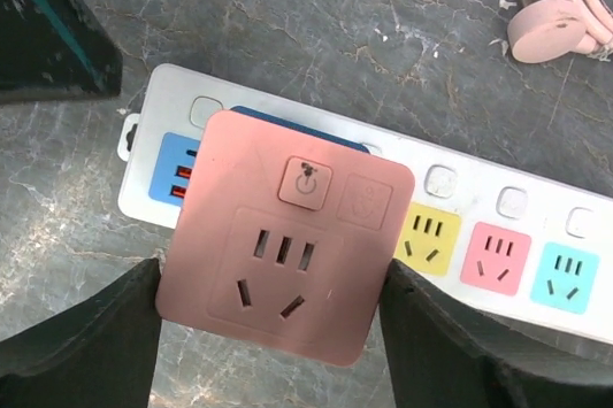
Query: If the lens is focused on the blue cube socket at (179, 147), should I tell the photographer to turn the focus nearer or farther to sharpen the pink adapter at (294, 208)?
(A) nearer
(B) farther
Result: A
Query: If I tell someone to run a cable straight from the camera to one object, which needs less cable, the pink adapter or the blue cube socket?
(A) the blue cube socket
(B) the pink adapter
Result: B
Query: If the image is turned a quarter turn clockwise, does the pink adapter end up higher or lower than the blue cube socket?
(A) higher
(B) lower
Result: B
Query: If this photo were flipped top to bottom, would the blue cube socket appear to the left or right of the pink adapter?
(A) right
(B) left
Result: B
